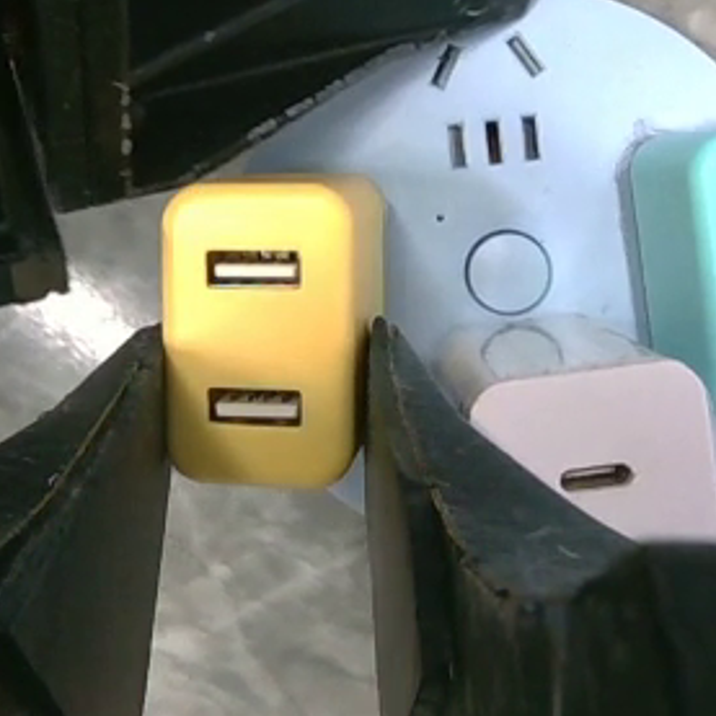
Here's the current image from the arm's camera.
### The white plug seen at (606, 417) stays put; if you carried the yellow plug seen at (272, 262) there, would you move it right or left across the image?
Right.

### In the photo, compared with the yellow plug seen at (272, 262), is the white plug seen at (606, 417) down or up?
Down.

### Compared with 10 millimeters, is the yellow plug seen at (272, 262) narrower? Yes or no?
No.

